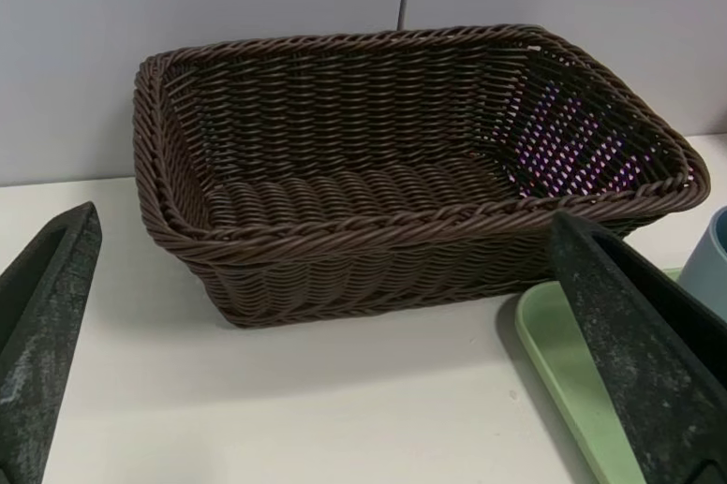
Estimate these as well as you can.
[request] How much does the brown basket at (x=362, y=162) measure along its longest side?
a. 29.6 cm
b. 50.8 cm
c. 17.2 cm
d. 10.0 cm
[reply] a.
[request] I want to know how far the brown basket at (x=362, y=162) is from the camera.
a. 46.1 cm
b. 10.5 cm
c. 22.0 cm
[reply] a.
